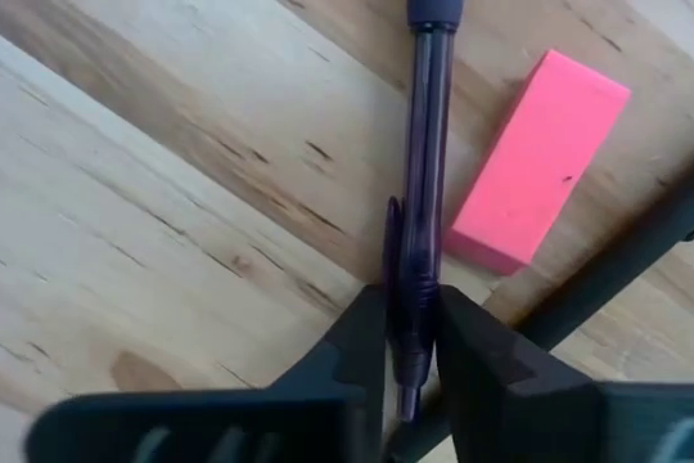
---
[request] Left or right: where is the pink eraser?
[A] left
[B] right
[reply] [B] right
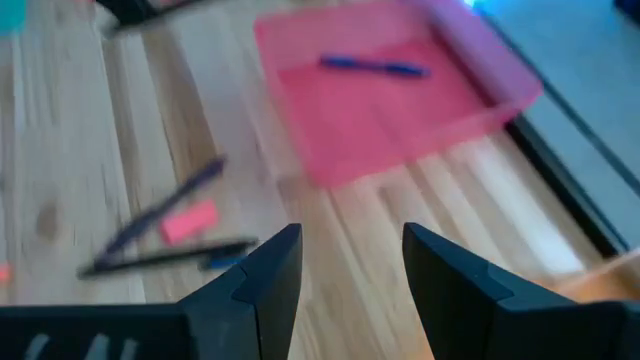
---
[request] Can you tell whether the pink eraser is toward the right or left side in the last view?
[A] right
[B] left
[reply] [B] left
